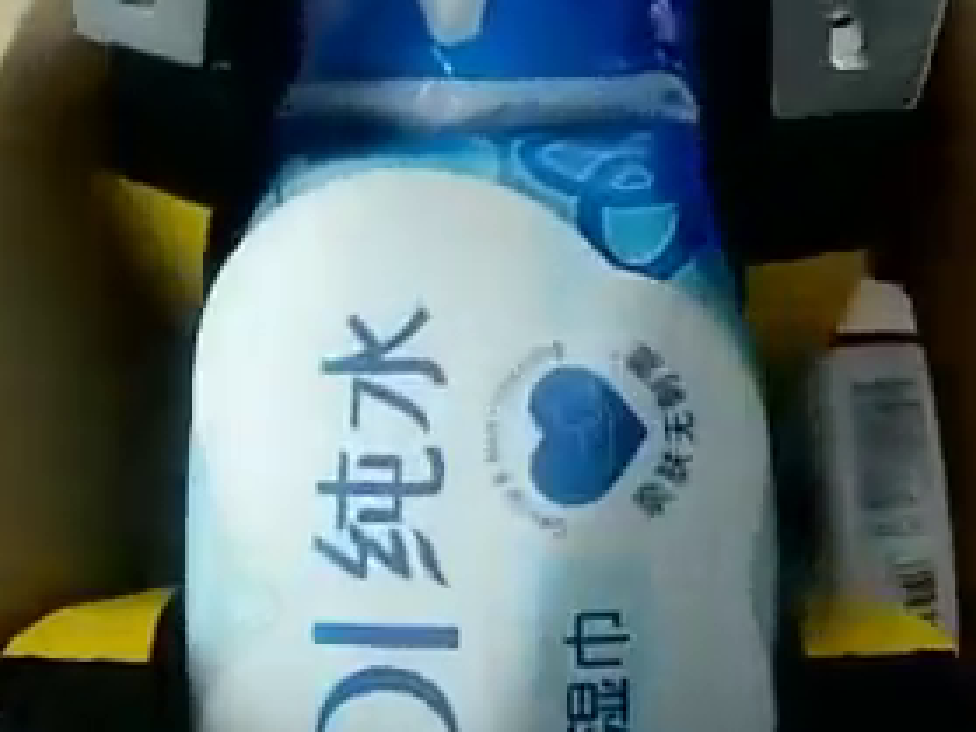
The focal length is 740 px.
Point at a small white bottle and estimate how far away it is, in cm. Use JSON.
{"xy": [890, 537], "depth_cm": 10.2}
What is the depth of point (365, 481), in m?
0.086
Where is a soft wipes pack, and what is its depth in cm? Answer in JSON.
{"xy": [484, 534], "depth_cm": 8.2}
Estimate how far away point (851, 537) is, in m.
0.103
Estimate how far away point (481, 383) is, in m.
0.088
